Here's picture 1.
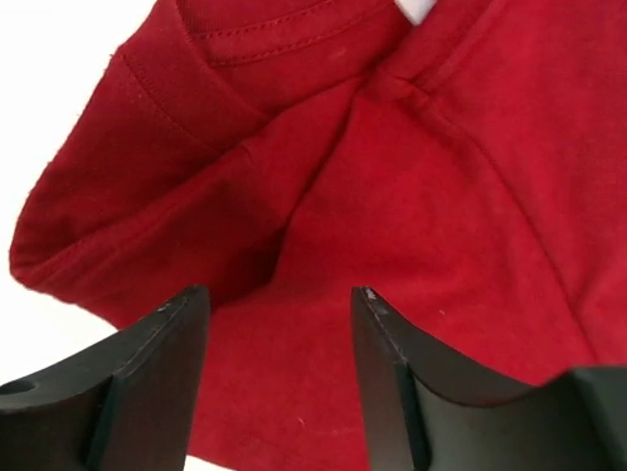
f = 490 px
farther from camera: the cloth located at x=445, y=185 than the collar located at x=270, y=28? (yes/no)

yes

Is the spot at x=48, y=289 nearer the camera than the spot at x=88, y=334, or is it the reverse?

spot at x=48, y=289

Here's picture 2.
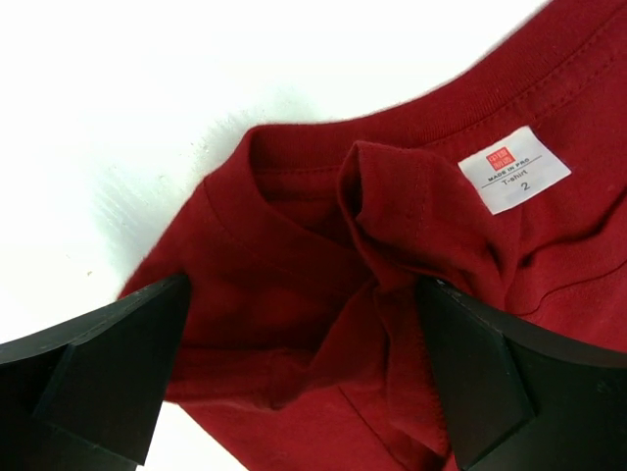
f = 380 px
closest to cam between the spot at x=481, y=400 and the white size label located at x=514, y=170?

spot at x=481, y=400

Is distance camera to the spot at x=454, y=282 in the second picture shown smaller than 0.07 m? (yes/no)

no

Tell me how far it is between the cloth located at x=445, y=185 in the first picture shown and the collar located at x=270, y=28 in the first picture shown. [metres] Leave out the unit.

0.080

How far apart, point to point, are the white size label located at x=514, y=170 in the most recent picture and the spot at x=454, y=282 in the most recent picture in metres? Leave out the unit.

0.041

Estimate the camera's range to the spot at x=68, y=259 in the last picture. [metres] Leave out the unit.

0.143

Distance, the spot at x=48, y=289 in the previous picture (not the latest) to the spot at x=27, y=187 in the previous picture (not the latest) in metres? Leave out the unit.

0.036

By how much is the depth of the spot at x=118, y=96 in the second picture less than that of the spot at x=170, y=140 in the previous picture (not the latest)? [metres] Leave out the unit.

0.026

